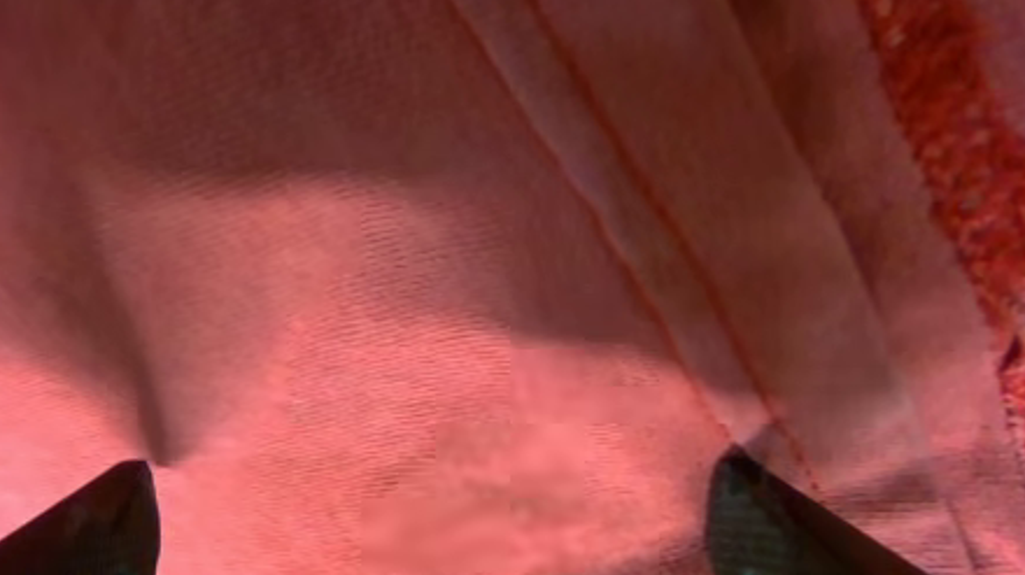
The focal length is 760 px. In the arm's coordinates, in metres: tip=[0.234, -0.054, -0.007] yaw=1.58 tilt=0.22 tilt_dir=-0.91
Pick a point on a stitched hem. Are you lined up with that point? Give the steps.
Stitched hem: pixel (998, 215)
Where the gripper would land: (437, 473)
Offset right in the image: about 0.052 m
Offset up in the image: about 0.046 m
Image right, in the arm's axes = (cos(yaw), sin(yaw)) = (cos(1.58), sin(1.58)) = (-0.009, 1.000)
Image up, in the arm's axes = (-sin(yaw), cos(yaw)) = (-1.000, -0.009)
Move = offset right * image right + offset up * image up = 0.052 * (-0.009, 1.000) + 0.046 * (-1.000, -0.009) = (-0.046, 0.052) m
Target = tip + move = (0.234, -0.054) + (-0.046, 0.052) = (0.188, -0.002) m
Length of the move = sqrt((-0.046)^2 + 0.052^2) = 0.069 m
Lined up (within 0.02 m)? 0.069 >= 0.02, so no
